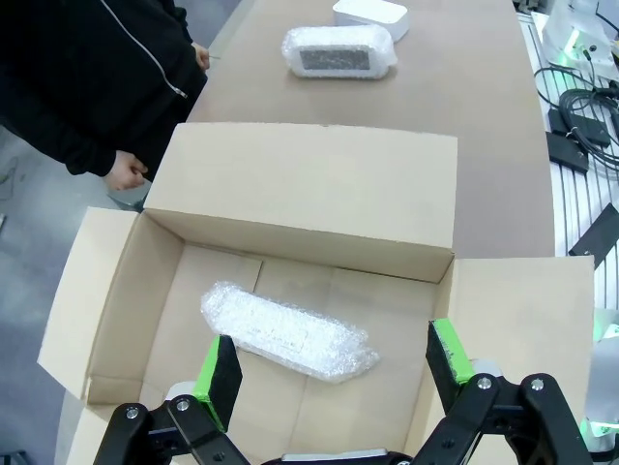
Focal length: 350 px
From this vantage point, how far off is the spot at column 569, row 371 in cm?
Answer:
around 20.4 cm
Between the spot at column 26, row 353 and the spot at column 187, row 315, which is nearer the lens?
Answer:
the spot at column 187, row 315
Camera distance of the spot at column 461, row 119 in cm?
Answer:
around 46.2 cm
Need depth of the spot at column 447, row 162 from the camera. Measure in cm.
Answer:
around 31.9 cm
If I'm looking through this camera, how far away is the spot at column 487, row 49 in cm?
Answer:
around 50.6 cm
